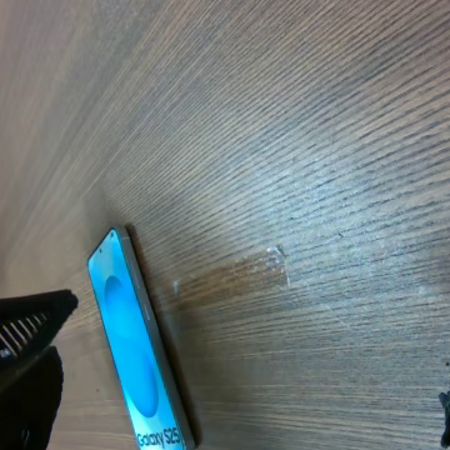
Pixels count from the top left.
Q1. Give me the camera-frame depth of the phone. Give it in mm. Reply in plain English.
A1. The phone has a depth from the camera of 242 mm.

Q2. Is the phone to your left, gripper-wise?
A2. yes

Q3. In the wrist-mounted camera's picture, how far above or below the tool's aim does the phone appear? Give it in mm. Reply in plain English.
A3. In the end effector frame, the vertical misalignment between the approach axis and the phone is 133 mm down.

